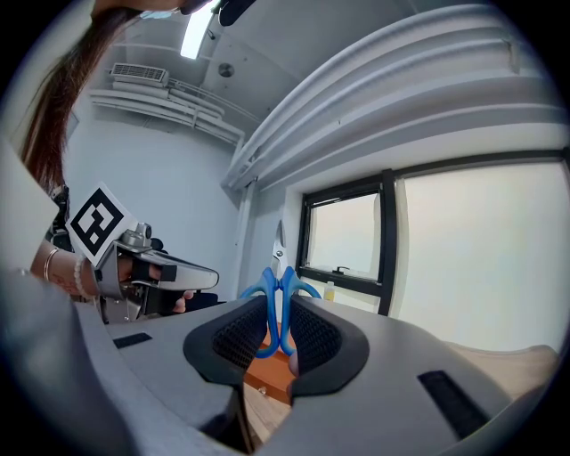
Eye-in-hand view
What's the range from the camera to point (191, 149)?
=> 1670 mm
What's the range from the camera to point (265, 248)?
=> 1548 mm
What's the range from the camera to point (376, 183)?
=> 921 mm
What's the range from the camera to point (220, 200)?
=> 1962 mm
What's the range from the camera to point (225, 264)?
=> 1966 mm
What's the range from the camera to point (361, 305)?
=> 909 mm
